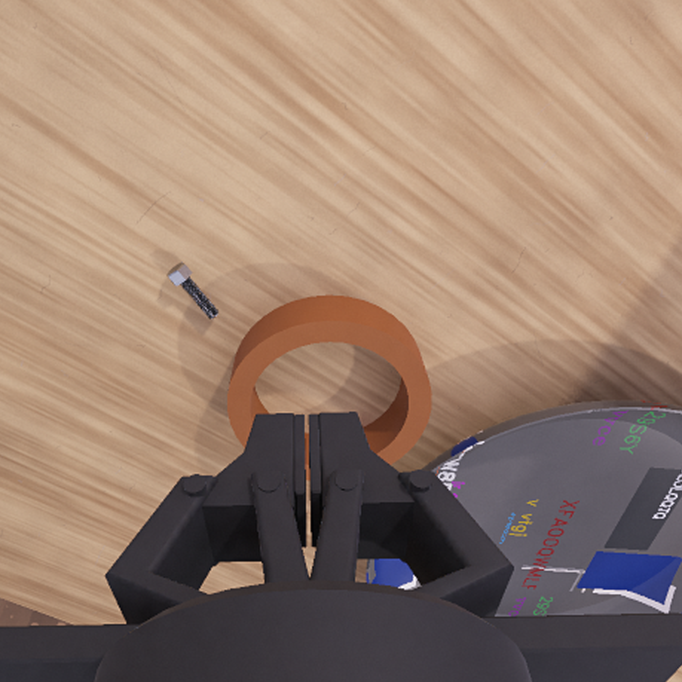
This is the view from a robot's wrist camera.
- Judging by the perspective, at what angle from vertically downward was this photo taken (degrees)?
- 32°.
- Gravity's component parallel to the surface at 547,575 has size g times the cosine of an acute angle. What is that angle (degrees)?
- 90°.
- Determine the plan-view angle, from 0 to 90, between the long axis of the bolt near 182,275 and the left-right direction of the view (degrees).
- 59°.
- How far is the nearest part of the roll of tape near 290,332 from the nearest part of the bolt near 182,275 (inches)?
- 0.7 inches.
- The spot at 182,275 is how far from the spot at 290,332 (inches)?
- 2.1 inches.
